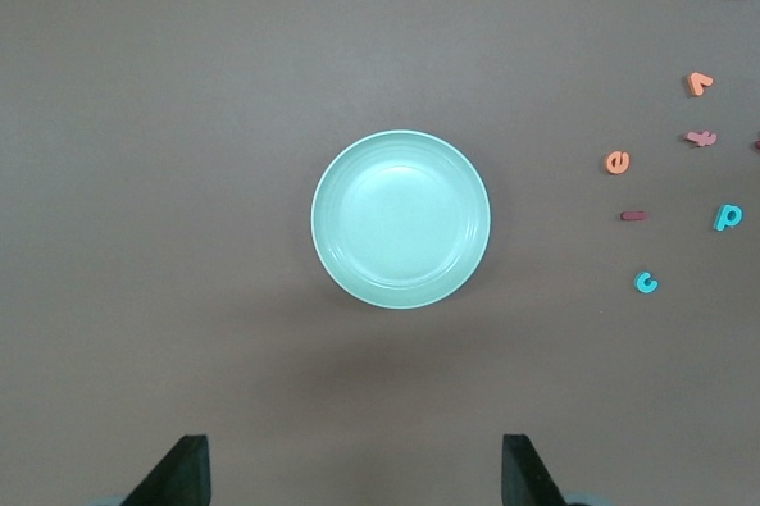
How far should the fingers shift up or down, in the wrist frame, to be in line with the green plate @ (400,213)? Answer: up 7.8 centimetres
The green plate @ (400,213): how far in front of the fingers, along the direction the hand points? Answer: about 40.9 centimetres
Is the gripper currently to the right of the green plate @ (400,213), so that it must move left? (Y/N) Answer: N
